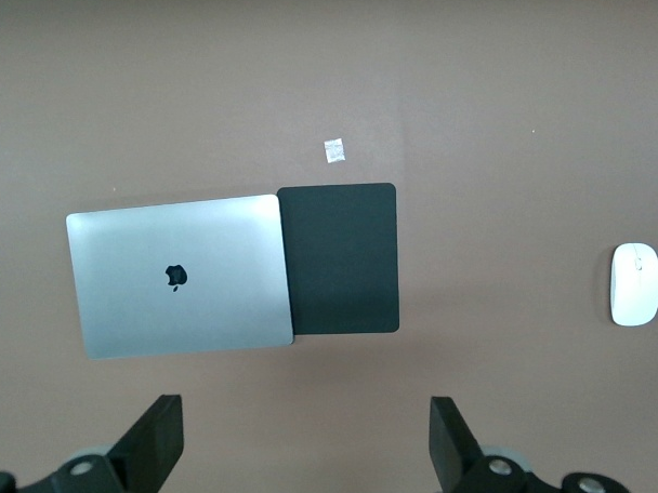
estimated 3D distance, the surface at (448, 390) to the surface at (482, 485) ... 535 mm
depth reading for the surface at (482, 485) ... 96 mm
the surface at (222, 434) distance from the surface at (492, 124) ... 582 mm
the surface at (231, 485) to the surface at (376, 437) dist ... 232 mm
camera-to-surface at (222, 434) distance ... 618 mm
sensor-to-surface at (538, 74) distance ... 542 mm
